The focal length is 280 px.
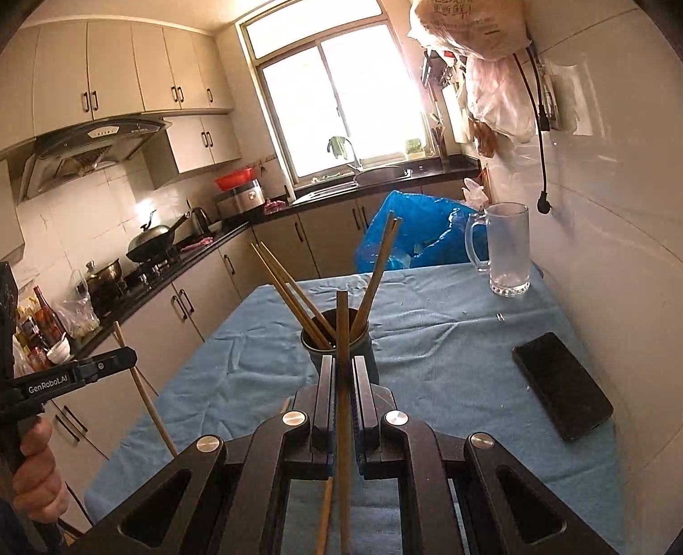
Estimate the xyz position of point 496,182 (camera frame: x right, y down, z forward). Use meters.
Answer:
(0.653, -0.409, 0.987)

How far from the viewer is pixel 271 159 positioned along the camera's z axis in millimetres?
2046

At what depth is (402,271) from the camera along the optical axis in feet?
2.021

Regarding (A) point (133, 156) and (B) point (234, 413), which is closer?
(B) point (234, 413)

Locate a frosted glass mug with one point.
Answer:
(508, 250)

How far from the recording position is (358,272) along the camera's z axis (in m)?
0.820

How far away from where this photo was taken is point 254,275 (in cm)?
173.1

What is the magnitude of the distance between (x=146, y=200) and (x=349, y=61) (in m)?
1.769

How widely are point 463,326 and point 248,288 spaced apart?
57.98 inches

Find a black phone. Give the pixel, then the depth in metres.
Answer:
(562,385), 0.229 metres

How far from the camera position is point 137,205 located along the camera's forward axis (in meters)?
1.411

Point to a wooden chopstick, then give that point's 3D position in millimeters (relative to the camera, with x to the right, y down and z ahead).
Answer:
(342, 385), at (1, 48, 115)

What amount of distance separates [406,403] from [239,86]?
8.098ft

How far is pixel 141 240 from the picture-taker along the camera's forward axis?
3.807ft

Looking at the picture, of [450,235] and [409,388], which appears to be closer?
[409,388]

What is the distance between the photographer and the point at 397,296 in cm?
53.1

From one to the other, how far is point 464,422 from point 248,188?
1749 mm

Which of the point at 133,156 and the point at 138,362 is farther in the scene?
the point at 133,156

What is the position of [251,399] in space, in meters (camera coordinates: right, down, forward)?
(-0.137, 0.184, 0.375)

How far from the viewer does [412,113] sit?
1723mm
